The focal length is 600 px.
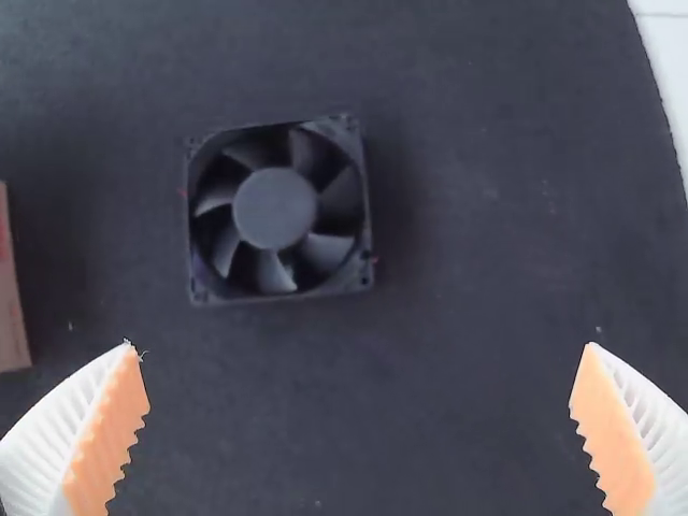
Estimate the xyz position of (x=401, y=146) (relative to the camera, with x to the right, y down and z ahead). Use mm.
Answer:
(28, -70, 328)

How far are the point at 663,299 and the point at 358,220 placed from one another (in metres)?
0.191

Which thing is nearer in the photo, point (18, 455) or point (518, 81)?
point (18, 455)

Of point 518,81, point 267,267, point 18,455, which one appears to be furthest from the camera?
point 518,81

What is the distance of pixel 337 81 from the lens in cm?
33.3

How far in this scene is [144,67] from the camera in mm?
338

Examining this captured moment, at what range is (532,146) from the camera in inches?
12.79

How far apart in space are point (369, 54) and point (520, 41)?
96 mm

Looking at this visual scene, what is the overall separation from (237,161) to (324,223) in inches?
2.29

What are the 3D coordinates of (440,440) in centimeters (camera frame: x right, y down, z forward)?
(4.9, 9.4, 31.3)

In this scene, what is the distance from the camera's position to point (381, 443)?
12.39 inches

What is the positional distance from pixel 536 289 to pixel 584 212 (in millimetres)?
55

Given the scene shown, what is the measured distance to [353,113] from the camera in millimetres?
331

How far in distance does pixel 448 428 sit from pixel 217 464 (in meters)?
0.133

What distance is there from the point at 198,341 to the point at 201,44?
0.183 m

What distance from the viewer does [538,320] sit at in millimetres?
316

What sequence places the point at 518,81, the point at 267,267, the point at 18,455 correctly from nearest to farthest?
1. the point at 18,455
2. the point at 267,267
3. the point at 518,81

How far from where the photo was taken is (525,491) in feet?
1.013

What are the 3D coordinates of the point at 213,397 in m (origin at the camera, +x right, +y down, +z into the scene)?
(-0.078, 0.071, 0.320)

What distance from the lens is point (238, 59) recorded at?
33.6 centimetres

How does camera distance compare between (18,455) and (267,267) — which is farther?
(267,267)

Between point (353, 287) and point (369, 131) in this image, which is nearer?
point (353, 287)

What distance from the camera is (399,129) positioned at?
1.078 feet
